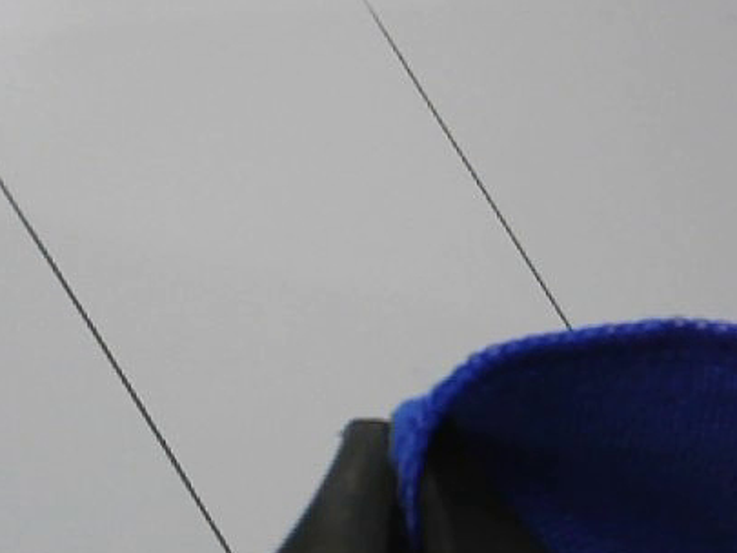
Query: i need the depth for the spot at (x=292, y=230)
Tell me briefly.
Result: About 91.1cm from the camera.
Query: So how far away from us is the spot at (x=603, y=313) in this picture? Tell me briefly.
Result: It's about 96.0cm away.
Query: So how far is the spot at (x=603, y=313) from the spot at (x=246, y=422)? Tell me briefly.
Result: 39.2cm or so.
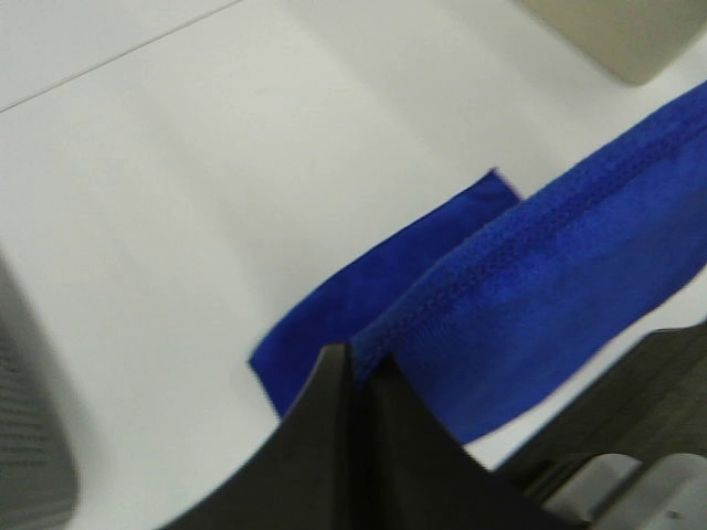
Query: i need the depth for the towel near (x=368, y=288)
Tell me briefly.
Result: About 52.7cm from the camera.
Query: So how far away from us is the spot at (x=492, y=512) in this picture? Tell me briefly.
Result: It's about 6.1cm away.
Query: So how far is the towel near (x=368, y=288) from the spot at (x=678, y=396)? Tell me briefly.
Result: 101.5cm or so.
